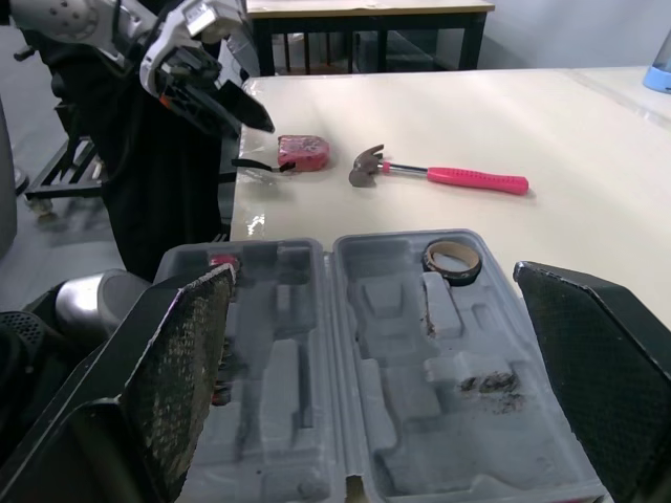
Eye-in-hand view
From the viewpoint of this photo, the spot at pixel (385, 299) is 11.4 inches away.
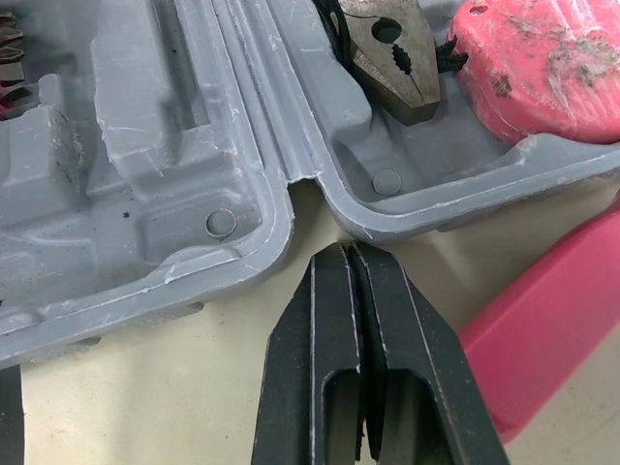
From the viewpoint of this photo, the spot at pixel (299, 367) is 2.3 inches away.
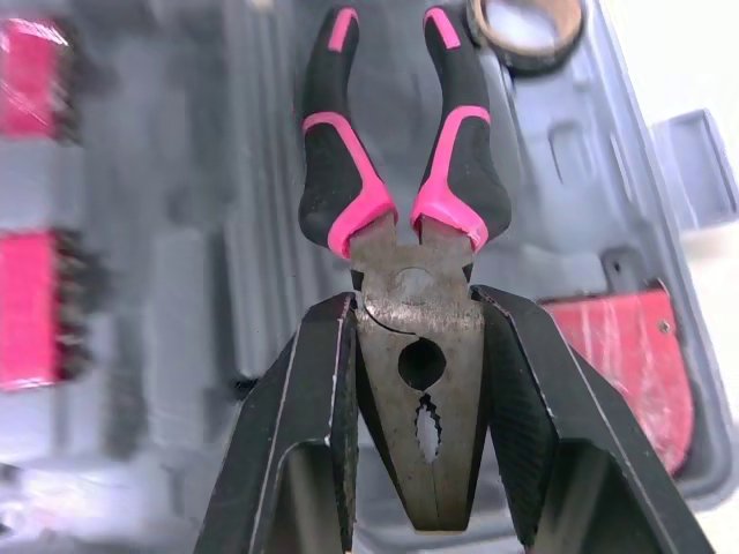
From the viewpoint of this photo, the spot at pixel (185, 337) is 5.2 inches away.
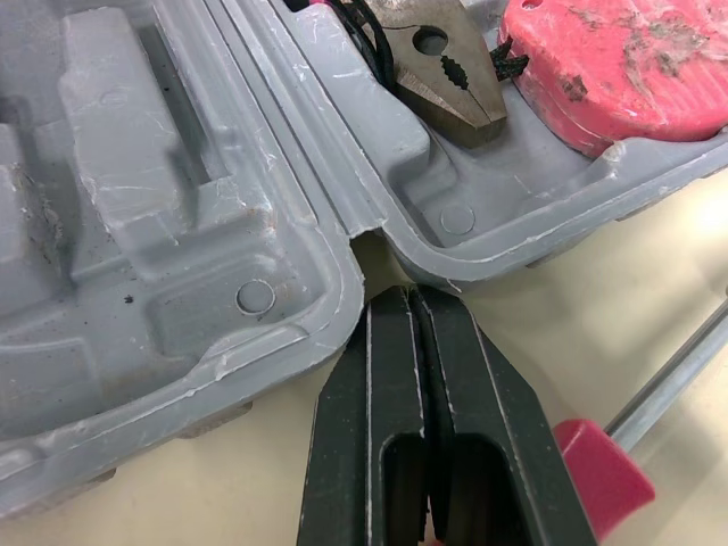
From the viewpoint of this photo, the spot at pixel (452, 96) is 4.1 inches away.
